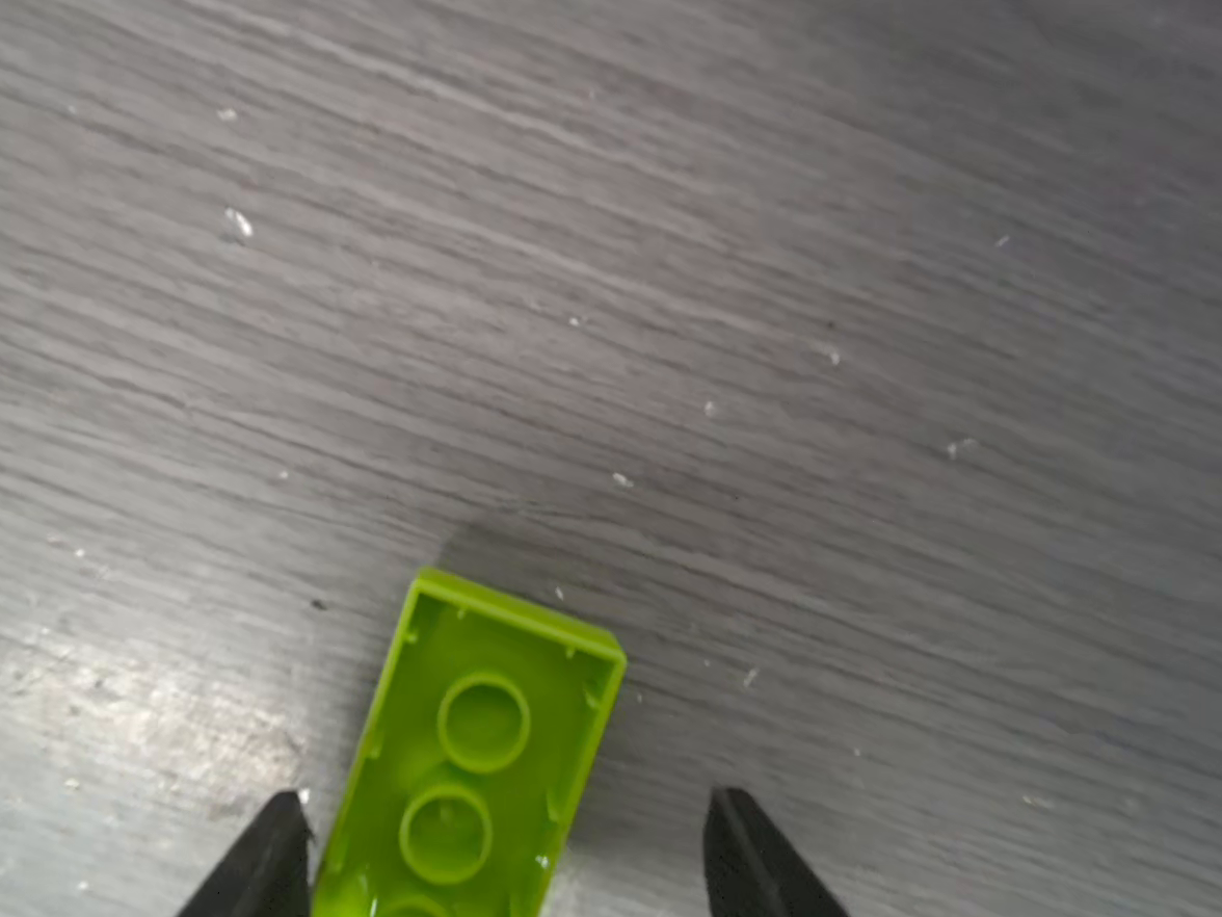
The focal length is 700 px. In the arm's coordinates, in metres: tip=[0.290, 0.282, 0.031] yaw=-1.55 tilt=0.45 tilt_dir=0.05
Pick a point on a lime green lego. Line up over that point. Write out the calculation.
Lime green lego: pixel (498, 686)
Going straight down, the gripper lands at: (506, 806)
Offset right in the picture ≈ -0.001 m
Offset up in the picture ≈ 0.016 m
Picture right, in the arm's axes = (cos(yaw), sin(yaw)) = (cos(-1.55), sin(-1.55)) = (0.021, -1.000)
Picture up, in the arm's axes = (-sin(yaw), cos(yaw)) = (1.000, 0.021)
Move = offset right · picture right + offset up · picture up = -0.001 · (0.021, -1.000) + 0.016 · (1.000, 0.021) = (0.016, 0.001) m
Goal = tip + move = (0.290, 0.282) + (0.016, 0.001) = (0.306, 0.283) m
Length of the move = √(0.016² + 0.001²) = 0.016 m
Lined up to begin with (within 0.02 m)? 0.016 < 0.02, so yes
